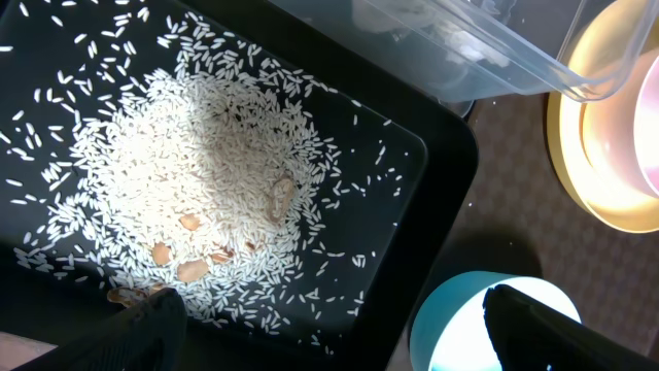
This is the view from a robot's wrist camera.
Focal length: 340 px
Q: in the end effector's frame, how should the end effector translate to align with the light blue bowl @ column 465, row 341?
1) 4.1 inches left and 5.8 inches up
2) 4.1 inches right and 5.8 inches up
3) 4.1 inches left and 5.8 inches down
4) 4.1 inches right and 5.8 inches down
4
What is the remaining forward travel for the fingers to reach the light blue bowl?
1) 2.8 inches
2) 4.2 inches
2
